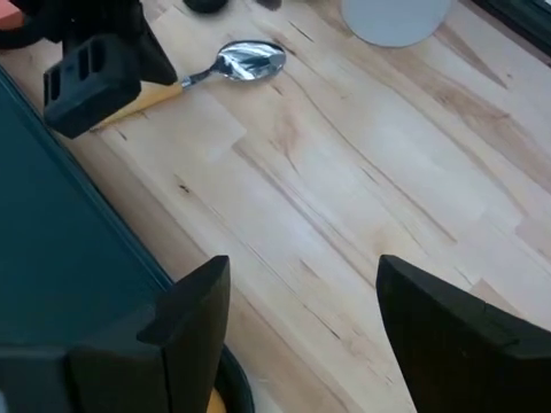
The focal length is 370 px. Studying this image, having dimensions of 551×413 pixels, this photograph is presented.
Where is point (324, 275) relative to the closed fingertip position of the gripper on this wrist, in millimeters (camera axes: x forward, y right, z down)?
(182, 30, 35)

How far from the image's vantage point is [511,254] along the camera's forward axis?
0.29 meters

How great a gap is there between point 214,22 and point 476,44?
238 millimetres

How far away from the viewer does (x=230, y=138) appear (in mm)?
323

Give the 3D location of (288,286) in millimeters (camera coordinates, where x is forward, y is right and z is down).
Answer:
(291, 10, 62)

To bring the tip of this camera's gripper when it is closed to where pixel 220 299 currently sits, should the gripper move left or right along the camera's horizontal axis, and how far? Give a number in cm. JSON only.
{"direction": "left", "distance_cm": 2.2}

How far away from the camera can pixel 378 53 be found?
0.33m

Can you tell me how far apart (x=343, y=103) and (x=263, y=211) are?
0.12 metres

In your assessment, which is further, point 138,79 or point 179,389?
point 138,79

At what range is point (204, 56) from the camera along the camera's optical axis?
343mm

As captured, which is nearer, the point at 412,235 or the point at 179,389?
the point at 179,389

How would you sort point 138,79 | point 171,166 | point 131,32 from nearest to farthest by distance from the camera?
point 138,79 < point 131,32 < point 171,166

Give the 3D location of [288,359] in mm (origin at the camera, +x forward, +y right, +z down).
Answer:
(279, 10, 115)

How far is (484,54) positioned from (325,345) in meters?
0.28

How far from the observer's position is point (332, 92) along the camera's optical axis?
0.33 metres

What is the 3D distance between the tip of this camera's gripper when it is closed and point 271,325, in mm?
190

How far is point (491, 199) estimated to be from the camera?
297 millimetres

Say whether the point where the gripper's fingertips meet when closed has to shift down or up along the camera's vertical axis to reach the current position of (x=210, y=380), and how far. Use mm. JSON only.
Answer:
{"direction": "down", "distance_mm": 22}

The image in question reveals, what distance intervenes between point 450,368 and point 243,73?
308 millimetres

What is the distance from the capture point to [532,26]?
12.52 inches

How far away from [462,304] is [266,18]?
0.34 meters

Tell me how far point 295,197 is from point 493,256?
6.23 inches

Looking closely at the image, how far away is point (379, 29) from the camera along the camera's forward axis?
0.33 meters

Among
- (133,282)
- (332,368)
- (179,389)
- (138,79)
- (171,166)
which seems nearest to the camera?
(179,389)

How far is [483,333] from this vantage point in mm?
64

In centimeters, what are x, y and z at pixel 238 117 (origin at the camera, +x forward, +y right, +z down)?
(32.7, -3.3, -7.8)

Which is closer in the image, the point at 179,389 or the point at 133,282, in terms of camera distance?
the point at 179,389
